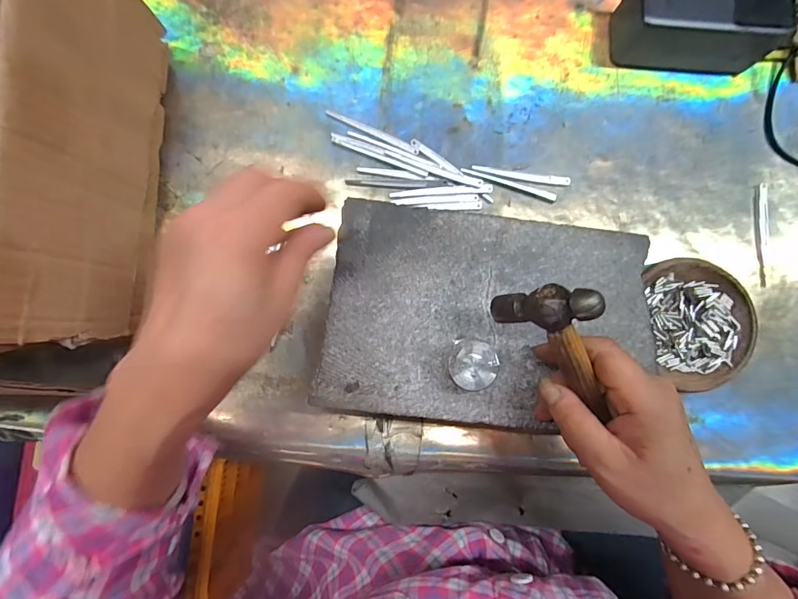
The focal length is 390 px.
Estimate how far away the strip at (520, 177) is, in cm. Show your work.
Edges: (472, 169), (570, 182)
Actual size: about 8.9 cm
Size in the image = sqrt((570 - 472)^2 + (182 - 169)^2) = 99 px
Depth = focal length * actual size / size in the image = 390 * 8.9 / 99 = 35.1 cm
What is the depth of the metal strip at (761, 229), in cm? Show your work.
Edges: (760, 183), (760, 287)
Actual size: about 9.6 cm
Size in the image = 287 - 183 = 104 px
Depth = focal length * actual size / size in the image = 390 * 9.6 / 104 = 36.0 cm
